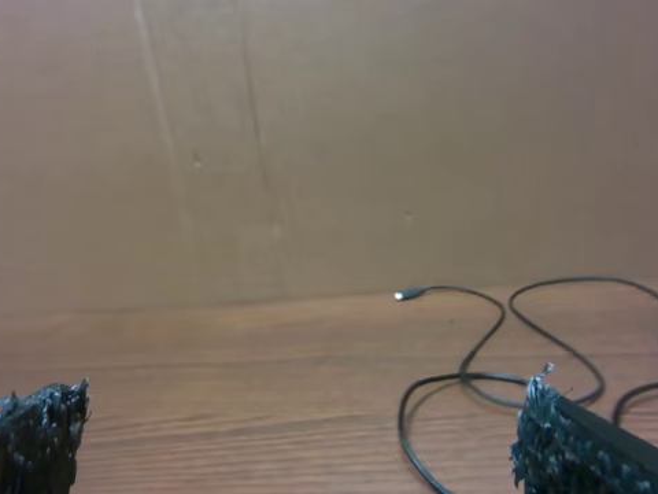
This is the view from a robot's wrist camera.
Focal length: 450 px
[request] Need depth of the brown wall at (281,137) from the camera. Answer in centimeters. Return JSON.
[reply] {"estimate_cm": 60.5}
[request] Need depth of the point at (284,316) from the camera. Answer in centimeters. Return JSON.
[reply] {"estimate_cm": 63.5}
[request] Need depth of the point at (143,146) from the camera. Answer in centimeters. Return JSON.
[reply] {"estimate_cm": 63.3}
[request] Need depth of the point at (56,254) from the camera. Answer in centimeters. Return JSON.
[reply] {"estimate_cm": 71.5}
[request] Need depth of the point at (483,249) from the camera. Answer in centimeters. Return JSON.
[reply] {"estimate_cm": 62.2}
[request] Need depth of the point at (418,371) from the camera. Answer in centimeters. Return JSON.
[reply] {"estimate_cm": 47.6}
